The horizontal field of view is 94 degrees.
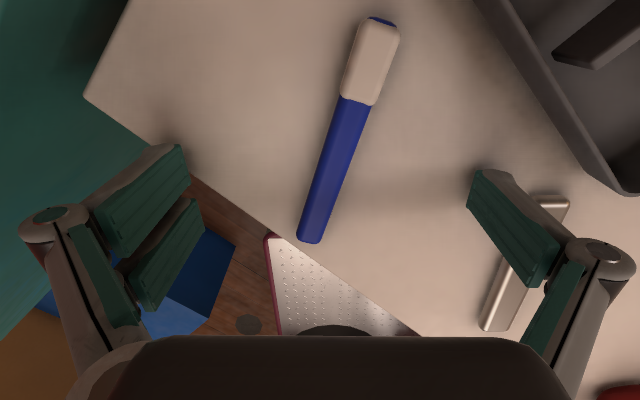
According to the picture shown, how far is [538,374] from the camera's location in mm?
20

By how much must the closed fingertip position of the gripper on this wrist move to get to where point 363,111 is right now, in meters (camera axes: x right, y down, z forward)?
(0.011, -0.027, -0.023)

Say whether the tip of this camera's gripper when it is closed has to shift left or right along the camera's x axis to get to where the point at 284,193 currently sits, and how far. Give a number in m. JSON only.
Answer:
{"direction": "left", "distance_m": 0.021}

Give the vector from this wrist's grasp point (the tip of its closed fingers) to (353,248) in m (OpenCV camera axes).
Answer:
(0.013, 0.030, 0.024)

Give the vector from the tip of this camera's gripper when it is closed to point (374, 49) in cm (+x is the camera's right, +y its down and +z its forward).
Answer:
(1.3, -4.4, -3.5)

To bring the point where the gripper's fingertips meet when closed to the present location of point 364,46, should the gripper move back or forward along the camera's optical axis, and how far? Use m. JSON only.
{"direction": "back", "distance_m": 0.035}

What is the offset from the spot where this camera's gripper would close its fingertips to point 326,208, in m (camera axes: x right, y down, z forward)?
(-0.002, 0.009, 0.001)

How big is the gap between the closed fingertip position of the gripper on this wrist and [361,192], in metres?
0.016

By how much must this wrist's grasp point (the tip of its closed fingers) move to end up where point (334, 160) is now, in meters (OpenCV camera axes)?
(0.001, -0.011, -0.012)

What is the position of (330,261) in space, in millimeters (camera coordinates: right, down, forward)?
(6, 33, 162)

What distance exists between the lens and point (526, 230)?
0.310 ft

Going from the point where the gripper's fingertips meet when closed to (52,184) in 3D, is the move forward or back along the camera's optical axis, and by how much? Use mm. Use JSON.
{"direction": "forward", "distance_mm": 58}

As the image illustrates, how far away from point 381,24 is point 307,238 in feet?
0.300

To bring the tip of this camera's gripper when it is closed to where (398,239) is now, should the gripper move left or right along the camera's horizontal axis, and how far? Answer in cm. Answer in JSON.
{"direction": "right", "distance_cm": 3.5}

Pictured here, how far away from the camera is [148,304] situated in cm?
10.4

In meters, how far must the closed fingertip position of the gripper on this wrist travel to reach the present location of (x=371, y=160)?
0.022

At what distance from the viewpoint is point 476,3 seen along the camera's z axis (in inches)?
3.65

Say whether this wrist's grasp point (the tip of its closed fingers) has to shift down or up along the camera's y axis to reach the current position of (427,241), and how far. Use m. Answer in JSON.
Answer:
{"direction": "down", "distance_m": 0.026}
